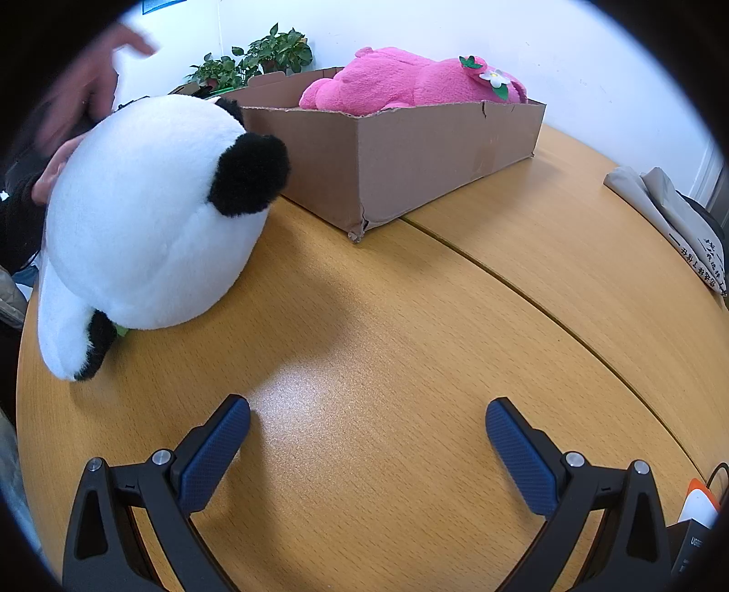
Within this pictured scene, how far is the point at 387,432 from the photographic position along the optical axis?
11.1 cm

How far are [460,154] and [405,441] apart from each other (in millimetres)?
207

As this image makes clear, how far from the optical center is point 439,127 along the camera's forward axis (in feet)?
0.50

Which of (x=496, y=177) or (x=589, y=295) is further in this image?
(x=496, y=177)

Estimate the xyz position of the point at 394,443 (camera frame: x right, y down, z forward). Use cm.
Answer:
(1.2, 5.4, 10.8)

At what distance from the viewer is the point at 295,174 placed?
0.588 ft

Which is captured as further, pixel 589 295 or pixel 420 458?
pixel 589 295

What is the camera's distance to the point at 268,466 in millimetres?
101

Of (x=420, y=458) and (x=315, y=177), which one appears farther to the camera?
(x=315, y=177)

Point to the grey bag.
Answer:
(675, 219)

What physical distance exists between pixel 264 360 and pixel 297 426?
0.04m

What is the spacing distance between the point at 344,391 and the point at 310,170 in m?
0.14

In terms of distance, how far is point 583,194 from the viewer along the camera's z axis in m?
0.26

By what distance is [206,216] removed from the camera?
0.10 m

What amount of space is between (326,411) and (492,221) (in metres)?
0.18

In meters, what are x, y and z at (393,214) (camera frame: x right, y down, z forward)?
(0.019, -0.069, 0.185)

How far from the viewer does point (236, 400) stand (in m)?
0.10

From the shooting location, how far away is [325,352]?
0.14 metres
